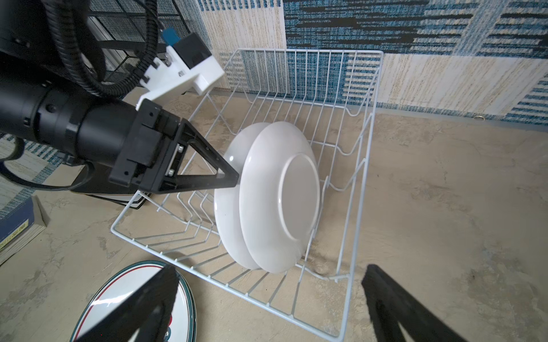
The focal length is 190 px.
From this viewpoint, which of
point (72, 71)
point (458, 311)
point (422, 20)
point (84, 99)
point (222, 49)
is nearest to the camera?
point (72, 71)

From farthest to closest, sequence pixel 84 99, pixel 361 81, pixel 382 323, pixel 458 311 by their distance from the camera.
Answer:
pixel 361 81 > pixel 458 311 > pixel 84 99 > pixel 382 323

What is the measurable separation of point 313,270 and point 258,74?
47.1 centimetres

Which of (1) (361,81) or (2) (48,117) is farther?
(1) (361,81)

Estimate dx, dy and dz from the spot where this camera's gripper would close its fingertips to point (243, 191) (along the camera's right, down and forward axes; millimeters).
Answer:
(-29, -27, 112)

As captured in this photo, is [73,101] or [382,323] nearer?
[382,323]

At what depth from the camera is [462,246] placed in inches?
11.56

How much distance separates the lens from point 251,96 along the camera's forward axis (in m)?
0.560

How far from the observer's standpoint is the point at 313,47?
0.434 m

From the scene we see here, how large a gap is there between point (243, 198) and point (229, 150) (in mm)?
61

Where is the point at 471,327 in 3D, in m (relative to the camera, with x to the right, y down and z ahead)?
(0.260, 0.193, 0.250)

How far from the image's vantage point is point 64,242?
0.423 meters

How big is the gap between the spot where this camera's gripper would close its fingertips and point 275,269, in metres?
0.166

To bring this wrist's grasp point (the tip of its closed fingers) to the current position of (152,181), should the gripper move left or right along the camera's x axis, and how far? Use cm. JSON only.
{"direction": "left", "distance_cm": 9.3}

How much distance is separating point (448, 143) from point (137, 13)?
79.5 cm

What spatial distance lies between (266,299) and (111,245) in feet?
1.116

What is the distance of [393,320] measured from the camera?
0.245 feet

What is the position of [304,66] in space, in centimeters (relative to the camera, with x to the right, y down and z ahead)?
(8.2, -23.5, 47.3)

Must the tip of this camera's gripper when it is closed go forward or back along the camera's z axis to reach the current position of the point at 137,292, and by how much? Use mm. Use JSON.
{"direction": "back", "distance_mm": 19}

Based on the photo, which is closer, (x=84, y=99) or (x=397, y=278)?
(x=84, y=99)

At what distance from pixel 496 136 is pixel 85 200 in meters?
0.904

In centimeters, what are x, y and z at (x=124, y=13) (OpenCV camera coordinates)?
(-39.7, -39.5, 52.2)

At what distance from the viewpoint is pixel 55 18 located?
0.365ft

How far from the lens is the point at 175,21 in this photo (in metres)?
0.472

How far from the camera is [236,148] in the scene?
0.233 m

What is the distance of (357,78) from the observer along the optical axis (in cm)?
45.0

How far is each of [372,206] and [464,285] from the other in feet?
0.490
